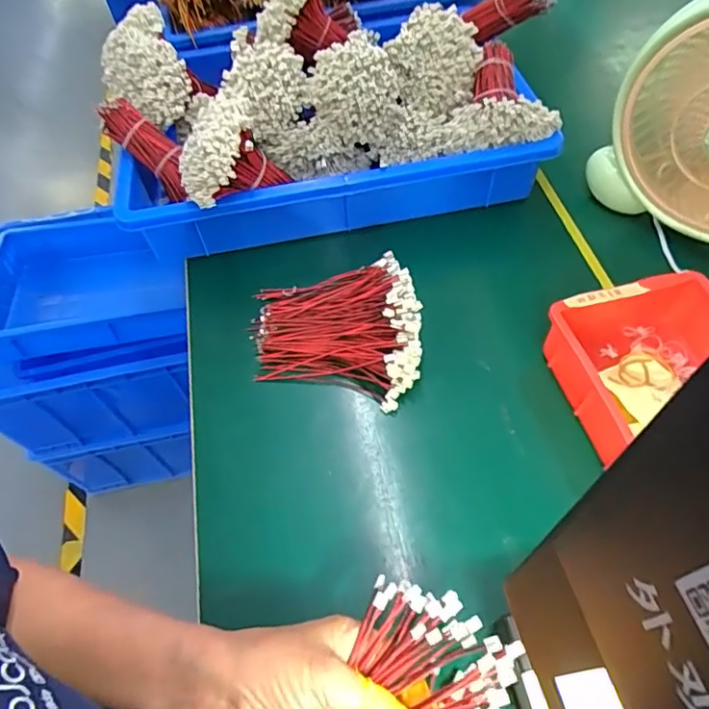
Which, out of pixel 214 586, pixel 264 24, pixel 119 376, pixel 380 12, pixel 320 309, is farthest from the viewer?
pixel 119 376

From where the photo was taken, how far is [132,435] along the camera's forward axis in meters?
1.033

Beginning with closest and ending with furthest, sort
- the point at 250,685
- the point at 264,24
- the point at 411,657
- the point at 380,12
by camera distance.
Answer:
the point at 250,685 → the point at 411,657 → the point at 264,24 → the point at 380,12

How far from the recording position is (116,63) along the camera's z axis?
50.8 centimetres

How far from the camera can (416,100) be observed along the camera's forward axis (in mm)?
547

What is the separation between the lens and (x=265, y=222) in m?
0.529

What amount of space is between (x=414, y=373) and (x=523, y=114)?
27.3 cm

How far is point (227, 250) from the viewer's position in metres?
0.552

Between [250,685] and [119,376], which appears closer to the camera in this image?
[250,685]

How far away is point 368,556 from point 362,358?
15.6 cm

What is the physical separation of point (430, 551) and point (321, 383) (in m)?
0.162

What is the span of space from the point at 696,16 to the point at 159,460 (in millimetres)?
1166

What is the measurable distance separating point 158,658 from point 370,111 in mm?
472

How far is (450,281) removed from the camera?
57.8 cm

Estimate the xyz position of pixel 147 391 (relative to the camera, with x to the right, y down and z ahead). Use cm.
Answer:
(-38.7, 6.8, 100.3)

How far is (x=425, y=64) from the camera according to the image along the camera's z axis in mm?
538

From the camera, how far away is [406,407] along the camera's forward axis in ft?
1.522

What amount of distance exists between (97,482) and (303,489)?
36.15 inches

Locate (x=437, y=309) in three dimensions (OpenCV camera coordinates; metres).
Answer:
(0.084, -0.046, 0.549)

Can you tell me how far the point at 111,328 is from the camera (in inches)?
32.96

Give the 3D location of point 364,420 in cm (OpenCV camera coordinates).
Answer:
(0.8, 5.5, 45.3)

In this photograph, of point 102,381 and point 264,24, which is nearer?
point 264,24

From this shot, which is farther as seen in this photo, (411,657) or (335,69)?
(335,69)
